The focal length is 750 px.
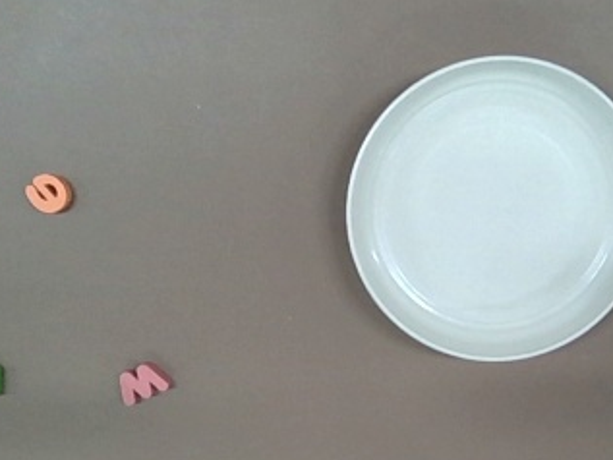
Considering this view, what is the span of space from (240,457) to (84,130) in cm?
25.4

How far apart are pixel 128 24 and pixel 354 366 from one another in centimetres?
27.0

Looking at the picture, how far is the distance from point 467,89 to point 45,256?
30.8 centimetres

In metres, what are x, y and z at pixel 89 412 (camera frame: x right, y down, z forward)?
(-0.158, 0.136, 0.563)

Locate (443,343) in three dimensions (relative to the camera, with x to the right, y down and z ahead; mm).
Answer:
(94, 78, 503)

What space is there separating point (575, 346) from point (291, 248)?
0.696ft

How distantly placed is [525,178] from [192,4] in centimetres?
24.0

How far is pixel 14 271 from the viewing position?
552 mm

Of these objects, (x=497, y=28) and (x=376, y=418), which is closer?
(x=497, y=28)

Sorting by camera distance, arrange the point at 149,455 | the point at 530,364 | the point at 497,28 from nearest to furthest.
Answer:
1. the point at 497,28
2. the point at 530,364
3. the point at 149,455

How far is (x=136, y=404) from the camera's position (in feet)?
1.832

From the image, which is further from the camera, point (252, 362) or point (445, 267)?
point (252, 362)

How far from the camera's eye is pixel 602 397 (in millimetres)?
511

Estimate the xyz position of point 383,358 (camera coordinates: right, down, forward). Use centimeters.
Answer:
(5.5, 9.2, 52.8)

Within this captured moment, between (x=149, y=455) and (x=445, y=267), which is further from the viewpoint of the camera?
(x=149, y=455)

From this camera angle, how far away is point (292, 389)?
54.0 centimetres

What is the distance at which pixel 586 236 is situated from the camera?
0.489 metres

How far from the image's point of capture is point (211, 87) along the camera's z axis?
0.513 m

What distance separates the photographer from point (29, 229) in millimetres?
545

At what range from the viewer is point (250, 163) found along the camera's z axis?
518 millimetres

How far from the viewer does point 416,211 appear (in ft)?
1.646

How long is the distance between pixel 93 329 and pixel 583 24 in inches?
15.42

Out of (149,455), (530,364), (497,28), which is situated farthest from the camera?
(149,455)
